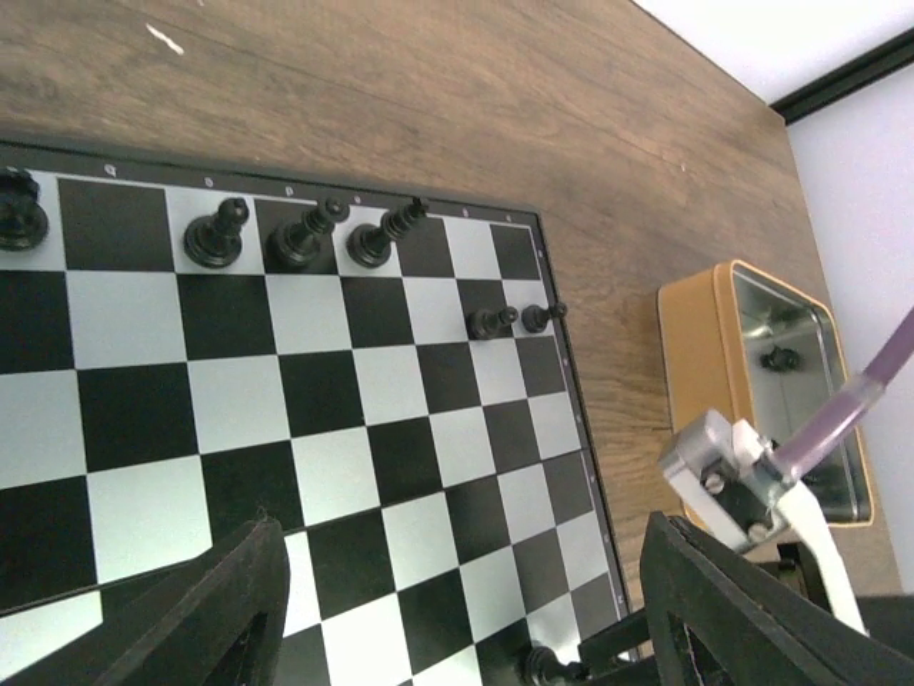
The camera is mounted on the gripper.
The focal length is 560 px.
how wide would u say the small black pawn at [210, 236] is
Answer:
roughly 0.017 meters
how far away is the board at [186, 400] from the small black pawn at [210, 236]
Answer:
Roughly 0.057 meters.
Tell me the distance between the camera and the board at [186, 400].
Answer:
Close to 0.185 meters.
